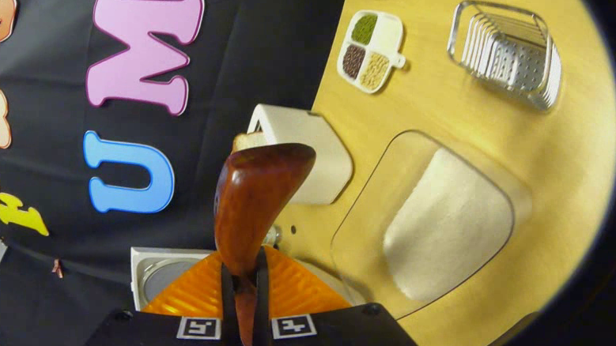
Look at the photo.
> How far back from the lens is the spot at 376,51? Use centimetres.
38.4 cm
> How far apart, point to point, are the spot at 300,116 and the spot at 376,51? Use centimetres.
21.4 cm
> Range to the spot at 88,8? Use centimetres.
32.5 cm
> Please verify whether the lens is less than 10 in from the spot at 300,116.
no
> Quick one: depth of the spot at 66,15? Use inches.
11.9 in
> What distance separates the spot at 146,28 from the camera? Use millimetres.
435 mm
